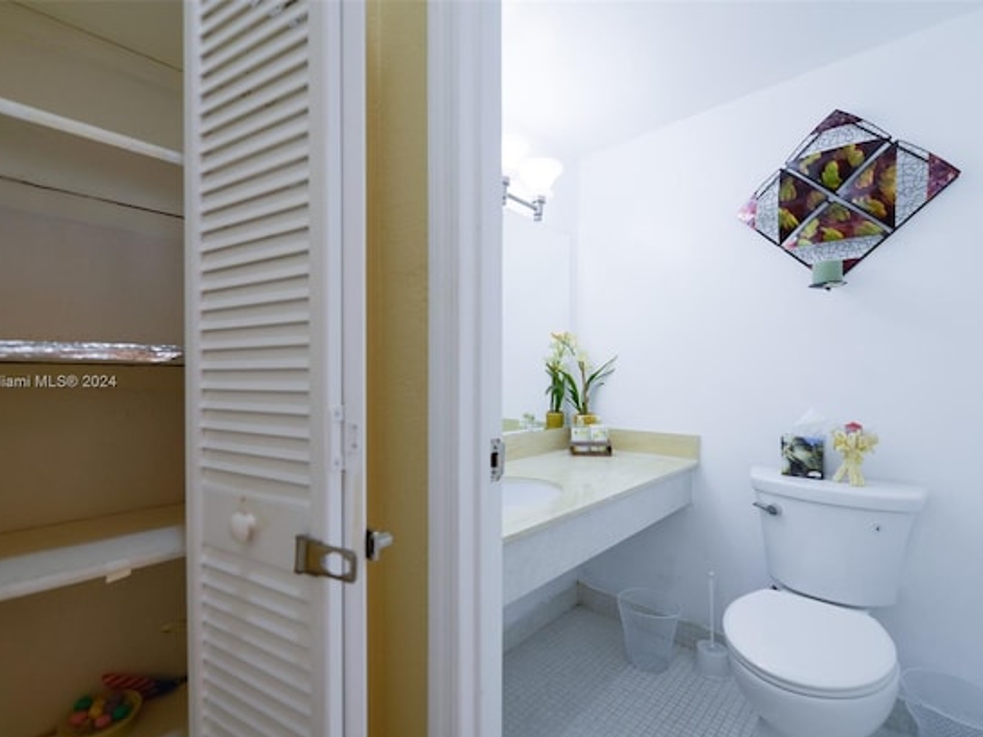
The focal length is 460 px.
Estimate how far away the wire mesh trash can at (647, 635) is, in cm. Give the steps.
Opposite edges: (647, 588), (647, 672)
Actual size ≈ 33.5 cm
Size in pixels = 672 - 588 = 84 px
Distance from the camera = focal length * actual size / size in pixels = 460 * 33.5 / 84 = 183.5 cm
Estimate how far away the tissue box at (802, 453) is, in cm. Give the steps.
Opposite edges: (802, 435), (802, 477)
Actual size ≈ 15.0 cm
Size in pixels = 477 - 435 = 42 px
Distance from the camera = focal length * actual size / size in pixels = 460 * 15.0 / 42 = 164.3 cm
